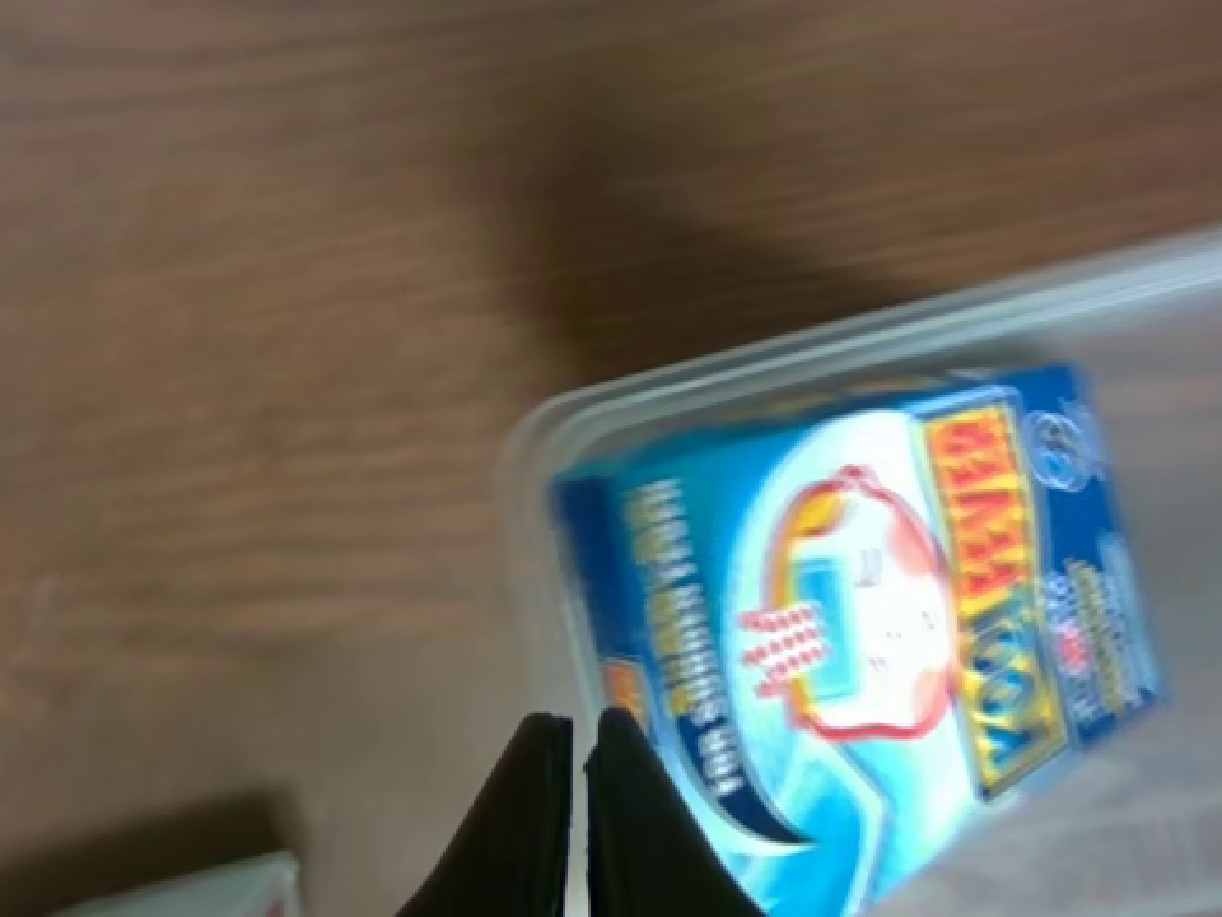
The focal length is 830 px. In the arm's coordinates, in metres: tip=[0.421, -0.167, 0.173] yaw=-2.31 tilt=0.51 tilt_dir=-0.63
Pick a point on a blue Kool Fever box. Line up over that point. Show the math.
Blue Kool Fever box: at (851, 561)
Spot straight below the gripper: (589, 593)
Gap right in the picture ≈ 0.060 m
Gap up in the picture ≈ 0.017 m
Picture right, in the arm's axes = (cos(yaw), sin(yaw)) = (cos(-2.31), sin(-2.31)) = (-0.674, -0.739)
Picture up, in the arm's axes = (-sin(yaw), cos(yaw)) = (0.739, -0.674)
Move = gap right × picture right + gap up × picture up = 0.060 × (-0.674, -0.739) + 0.017 × (0.739, -0.674) = (-0.028, -0.056) m
New position = tip + move = (0.421, -0.167) + (-0.028, -0.056) = (0.393, -0.223) m
Distance to move = √((-0.028)² + (-0.056)²) = 0.063 m
Lined up to begin with (within 0.02 m)? 0.063 ≥ 0.02, so no
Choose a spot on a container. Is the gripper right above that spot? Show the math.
Container: at (1207, 816)
Spot straight below the gripper: (589, 593)
Gap right in the picture ≈ 0.194 m
Gap up in the picture ≈ -0.067 m
Picture right, in the arm's axes = (cos(yaw), sin(yaw)) = (cos(-2.31), sin(-2.31)) = (-0.674, -0.739)
Picture up, in the arm's axes = (-sin(yaw), cos(yaw)) = (0.739, -0.674)
Move = gap right × picture right + gap up × picture up = 0.194 × (-0.674, -0.739) + (-0.067) × (0.739, -0.674) = (-0.180, -0.098) m
New position = tip + move = (0.421, -0.167) + (-0.180, -0.098) = (0.241, -0.265) m
Distance to move = √((-0.180)² + (-0.098)²) = 0.205 m
Lined up (within 0.02 m)? 0.205 ≥ 0.02, so no
